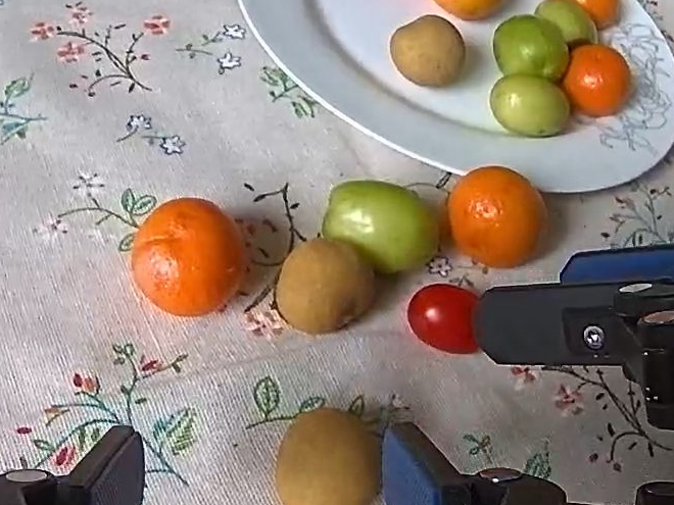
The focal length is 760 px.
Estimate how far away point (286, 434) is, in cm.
18.3
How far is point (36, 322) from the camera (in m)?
0.21
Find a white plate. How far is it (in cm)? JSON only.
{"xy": [319, 3], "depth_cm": 30.0}
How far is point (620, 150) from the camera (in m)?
0.27
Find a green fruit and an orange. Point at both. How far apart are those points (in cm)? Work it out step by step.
Green fruit: pixel (381, 219), depth ~ 22.1 cm
Orange: pixel (495, 210), depth ~ 22.4 cm
Difference in the image plane ~ 3.6 cm
Depth difference = 22.4 - 22.1 = 0.3 cm
Straight-line distance = sqrt(difference in the image plane**2 + depth difference**2) = sqrt(3.6**2 + 0.3**2) = 3.6 cm
